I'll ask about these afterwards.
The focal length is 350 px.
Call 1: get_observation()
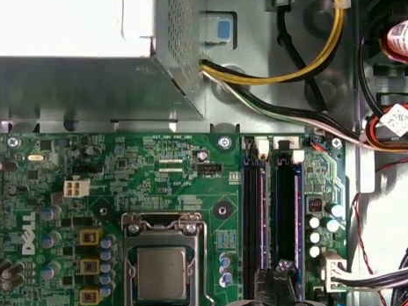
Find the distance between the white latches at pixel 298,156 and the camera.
The white latches at pixel 298,156 appears at a camera distance of 20.7 centimeters.
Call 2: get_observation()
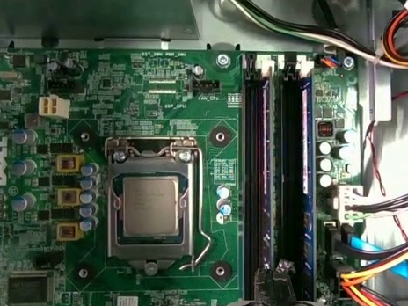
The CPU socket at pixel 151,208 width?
A gripper closing on the CPU socket at pixel 151,208 needs an opening of about 4.9 centimeters.
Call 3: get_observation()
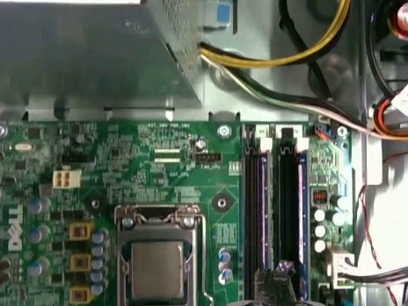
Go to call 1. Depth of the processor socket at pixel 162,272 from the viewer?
From the lens, the processor socket at pixel 162,272 is about 21.5 centimeters away.
